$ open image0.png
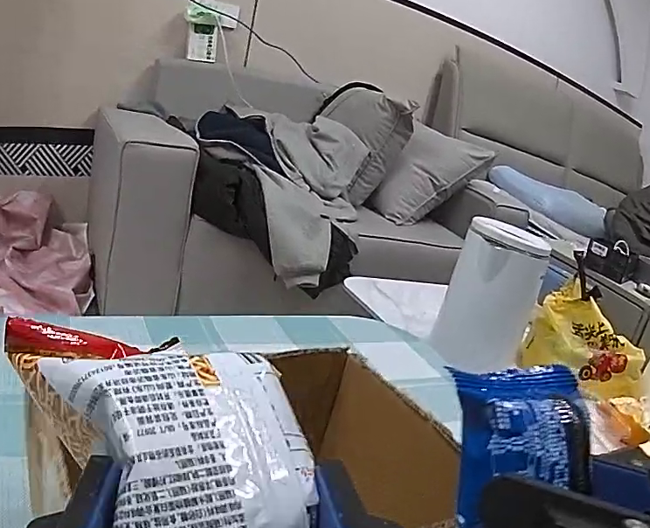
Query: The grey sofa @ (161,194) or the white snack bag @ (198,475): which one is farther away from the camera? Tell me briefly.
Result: Looks like the grey sofa.
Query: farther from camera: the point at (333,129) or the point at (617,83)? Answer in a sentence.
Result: The point at (617,83), it's more distant.
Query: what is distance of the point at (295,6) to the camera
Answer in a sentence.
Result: That's 2.34 metres.
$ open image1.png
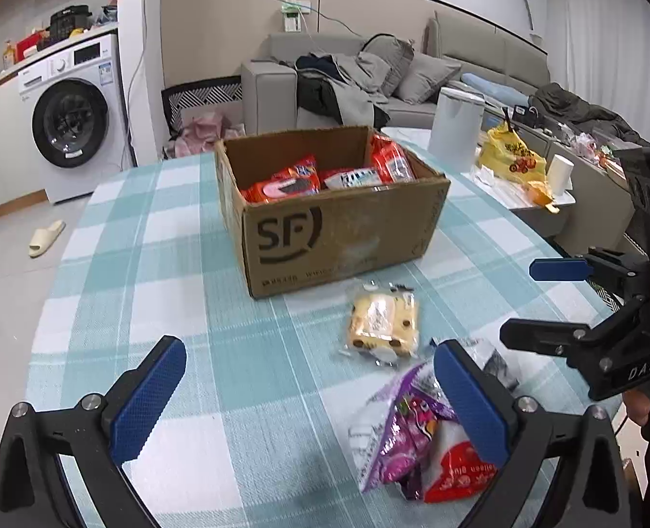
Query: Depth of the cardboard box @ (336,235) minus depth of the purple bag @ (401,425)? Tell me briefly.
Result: Something like 0.14 metres.
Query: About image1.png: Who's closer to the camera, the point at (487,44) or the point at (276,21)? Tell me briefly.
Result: The point at (276,21).
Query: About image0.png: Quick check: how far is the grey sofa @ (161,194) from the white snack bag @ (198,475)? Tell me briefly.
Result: About 1.30 metres.
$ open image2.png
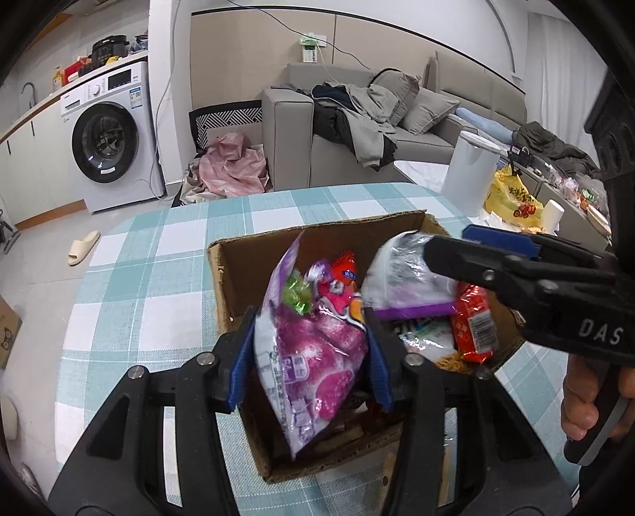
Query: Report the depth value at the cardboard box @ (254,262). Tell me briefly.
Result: 0.22 metres, roughly.
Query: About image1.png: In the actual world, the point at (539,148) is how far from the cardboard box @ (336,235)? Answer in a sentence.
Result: I'd say 1.49 metres.
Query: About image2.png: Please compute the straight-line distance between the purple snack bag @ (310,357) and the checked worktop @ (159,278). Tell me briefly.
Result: About 0.33 metres, straight-line.
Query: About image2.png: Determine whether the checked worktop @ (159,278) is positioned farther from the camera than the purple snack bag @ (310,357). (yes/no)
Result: Yes
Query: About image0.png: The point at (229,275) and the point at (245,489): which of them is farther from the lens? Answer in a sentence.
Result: The point at (229,275) is more distant.
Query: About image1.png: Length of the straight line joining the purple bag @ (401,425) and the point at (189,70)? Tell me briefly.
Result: Around 2.45 metres.
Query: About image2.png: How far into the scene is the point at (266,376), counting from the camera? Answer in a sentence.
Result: It's roughly 0.08 metres from the lens.
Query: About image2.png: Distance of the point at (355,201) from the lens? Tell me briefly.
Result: Roughly 0.48 metres.
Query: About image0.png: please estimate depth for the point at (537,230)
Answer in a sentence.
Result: It's roughly 2.27 metres from the lens.
